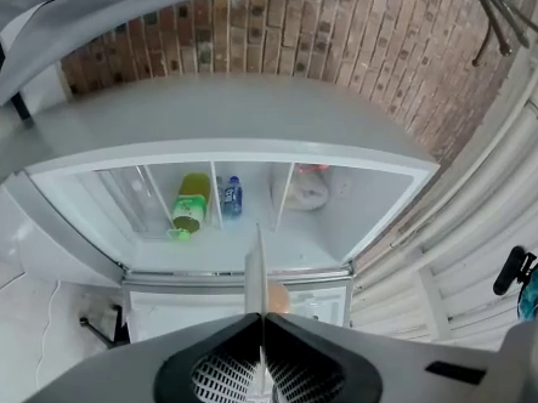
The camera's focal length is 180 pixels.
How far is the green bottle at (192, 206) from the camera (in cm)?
62.4
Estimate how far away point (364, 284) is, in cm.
202.2
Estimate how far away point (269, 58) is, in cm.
52.4
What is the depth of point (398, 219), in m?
1.460
